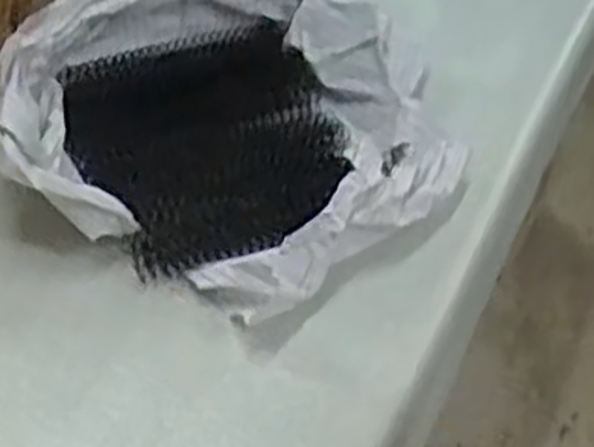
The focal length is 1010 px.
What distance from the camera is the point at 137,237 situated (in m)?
0.530

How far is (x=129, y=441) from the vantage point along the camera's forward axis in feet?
1.504

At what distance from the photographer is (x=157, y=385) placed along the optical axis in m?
0.482

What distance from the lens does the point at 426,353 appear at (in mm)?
519

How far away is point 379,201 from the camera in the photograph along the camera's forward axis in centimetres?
53.1

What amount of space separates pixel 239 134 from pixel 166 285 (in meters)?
0.132

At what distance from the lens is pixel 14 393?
1.557 feet

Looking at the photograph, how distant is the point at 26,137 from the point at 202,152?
0.117 metres

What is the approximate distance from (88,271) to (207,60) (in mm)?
177

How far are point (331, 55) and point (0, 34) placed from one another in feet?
0.678

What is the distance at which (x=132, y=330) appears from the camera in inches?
19.92

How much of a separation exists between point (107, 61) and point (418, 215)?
0.693 ft

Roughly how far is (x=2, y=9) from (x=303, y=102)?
0.193 metres

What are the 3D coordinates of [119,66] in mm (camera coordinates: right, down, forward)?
(-109, -96, 613)

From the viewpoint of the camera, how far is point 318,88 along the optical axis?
65.5 cm

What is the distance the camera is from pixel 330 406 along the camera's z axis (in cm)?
48.1

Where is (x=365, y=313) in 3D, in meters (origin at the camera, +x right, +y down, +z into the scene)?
(0.035, 0.047, 0.525)

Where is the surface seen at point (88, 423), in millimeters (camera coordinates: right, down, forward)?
(-97, 94, 464)
